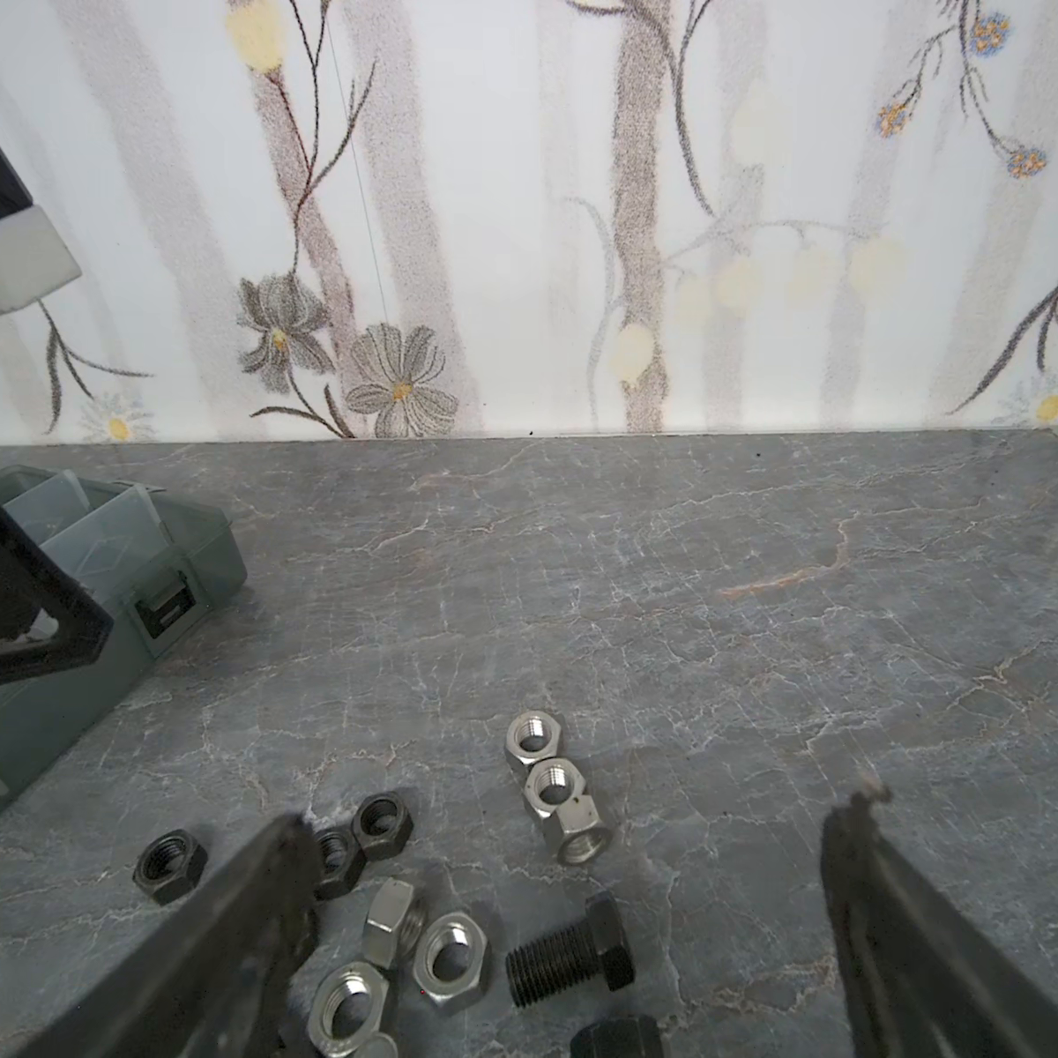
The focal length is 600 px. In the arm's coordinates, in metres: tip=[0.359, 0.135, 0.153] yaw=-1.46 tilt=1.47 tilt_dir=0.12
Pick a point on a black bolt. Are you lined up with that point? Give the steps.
Black bolt: at (559, 960)
Going straight down, the gripper lands: below the image
Offset right in the image ~ -0.011 m
Offset up in the image ~ 0.038 m
Image right, in the arm's axes = (cos(yaw), sin(yaw)) = (cos(-1.46), sin(-1.46)) = (0.111, -0.994)
Image up, in the arm's axes = (-sin(yaw), cos(yaw)) = (0.994, 0.111)
Move = offset right * image right + offset up * image up = -0.011 * (0.111, -0.994) + 0.038 * (0.994, 0.111) = (0.037, 0.015) m
New position = tip + move = (0.359, 0.135) + (0.037, 0.015) = (0.396, 0.150) m
Distance to move = sqrt(0.037**2 + 0.015**2) = 0.040 m
Lined up (within 0.02 m)? 0.040 >= 0.02, so no
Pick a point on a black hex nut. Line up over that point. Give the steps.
Black hex nut: at (341, 853)
Going straight down, the gripper lands: below the image
Offset right in the image ~ -0.101 m
Offset up in the image ~ 0.081 m
Image right, in the arm's axes = (cos(yaw), sin(yaw)) = (cos(-1.46), sin(-1.46)) = (0.111, -0.994)
Image up, in the arm's axes = (-sin(yaw), cos(yaw)) = (0.994, 0.111)
Move = offset right * image right + offset up * image up = -0.101 * (0.111, -0.994) + 0.081 * (0.994, 0.111) = (0.069, 0.109) m
New position = tip + move = (0.359, 0.135) + (0.069, 0.109) = (0.428, 0.244) m
Distance to move = sqrt(0.069**2 + 0.109**2) = 0.129 m
Lined up before moving (within 0.02 m)? 0.129 >= 0.02, so no
